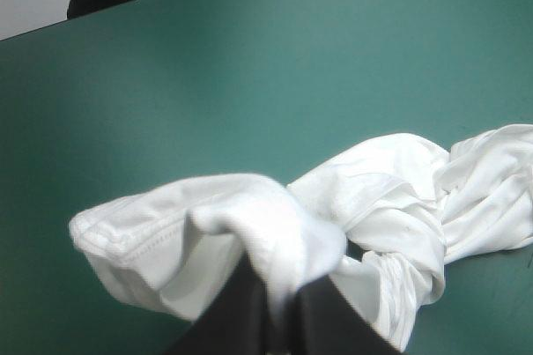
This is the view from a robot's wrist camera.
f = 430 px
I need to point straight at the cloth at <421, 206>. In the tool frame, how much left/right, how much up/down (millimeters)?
right 138 millimeters, then down 117 millimeters
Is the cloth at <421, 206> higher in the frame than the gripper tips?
yes
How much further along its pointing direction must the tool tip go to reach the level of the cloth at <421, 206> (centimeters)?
approx. 27.3 centimeters
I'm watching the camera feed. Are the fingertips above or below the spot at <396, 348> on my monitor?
above
